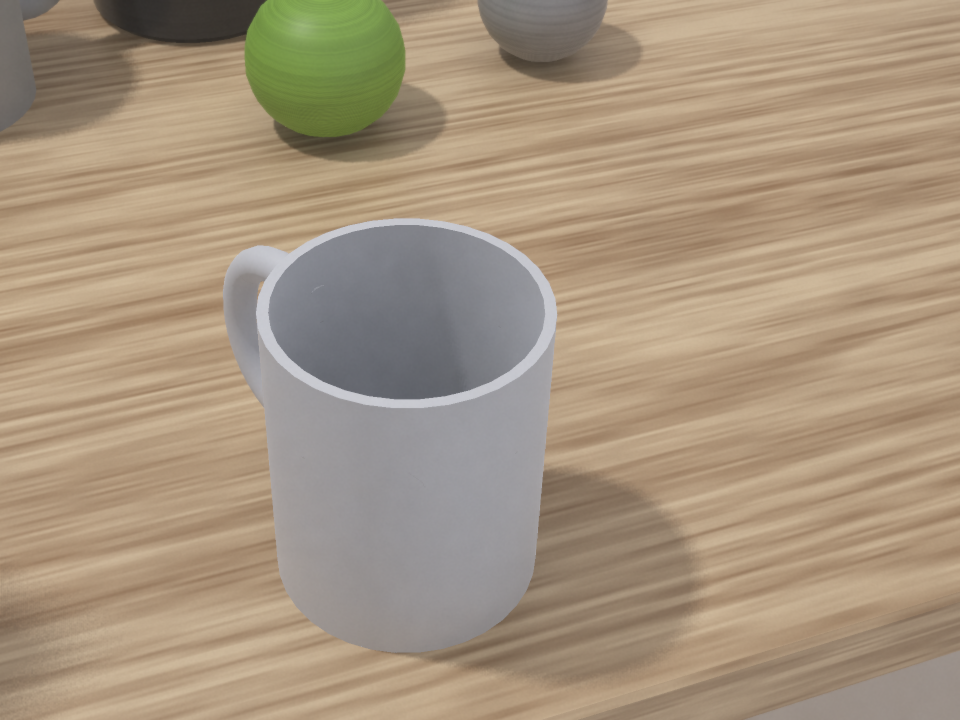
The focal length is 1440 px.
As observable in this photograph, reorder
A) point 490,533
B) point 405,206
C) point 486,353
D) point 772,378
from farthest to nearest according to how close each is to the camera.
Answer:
point 405,206 → point 772,378 → point 486,353 → point 490,533

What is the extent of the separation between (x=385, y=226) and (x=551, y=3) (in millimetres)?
246

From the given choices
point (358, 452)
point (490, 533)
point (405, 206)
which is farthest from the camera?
point (405, 206)

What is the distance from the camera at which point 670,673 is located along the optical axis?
1.286 feet

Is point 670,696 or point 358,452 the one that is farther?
point 670,696

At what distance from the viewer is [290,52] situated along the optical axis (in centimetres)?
54.7

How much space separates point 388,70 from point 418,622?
253mm

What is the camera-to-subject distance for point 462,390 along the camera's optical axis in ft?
1.389

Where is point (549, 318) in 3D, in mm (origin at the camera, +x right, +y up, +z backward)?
(17, 10, -361)

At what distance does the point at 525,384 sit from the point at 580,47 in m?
0.311

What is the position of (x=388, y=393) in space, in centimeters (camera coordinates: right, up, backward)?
(-2.7, -1.0, -42.8)

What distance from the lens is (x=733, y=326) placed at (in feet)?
1.657

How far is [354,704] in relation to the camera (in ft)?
1.250

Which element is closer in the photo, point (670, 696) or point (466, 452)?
point (466, 452)

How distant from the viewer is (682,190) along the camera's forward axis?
567mm

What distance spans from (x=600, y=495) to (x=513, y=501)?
0.074 m

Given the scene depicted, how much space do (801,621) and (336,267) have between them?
0.164 meters

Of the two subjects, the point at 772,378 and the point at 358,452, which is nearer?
the point at 358,452

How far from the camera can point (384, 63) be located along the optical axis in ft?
1.831

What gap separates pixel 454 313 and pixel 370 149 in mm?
194

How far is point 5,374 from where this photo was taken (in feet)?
1.553

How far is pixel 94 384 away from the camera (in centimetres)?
47.1

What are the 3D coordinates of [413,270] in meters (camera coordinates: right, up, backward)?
(-0.018, 0.025, -0.399)
